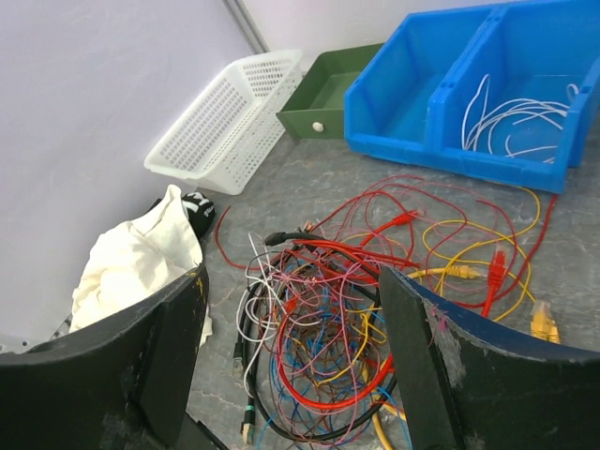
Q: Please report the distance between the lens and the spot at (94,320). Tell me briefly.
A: Around 21.6 inches.
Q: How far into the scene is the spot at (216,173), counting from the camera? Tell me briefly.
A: Maybe 25.4 inches.
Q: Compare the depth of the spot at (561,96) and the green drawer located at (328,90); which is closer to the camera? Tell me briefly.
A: Should be the spot at (561,96).
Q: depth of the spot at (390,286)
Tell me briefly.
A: Estimated at 5.2 inches.
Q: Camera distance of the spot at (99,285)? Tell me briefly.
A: 23.0 inches or so.
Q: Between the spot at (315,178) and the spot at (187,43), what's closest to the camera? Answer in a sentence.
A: Pretty sure it's the spot at (315,178).
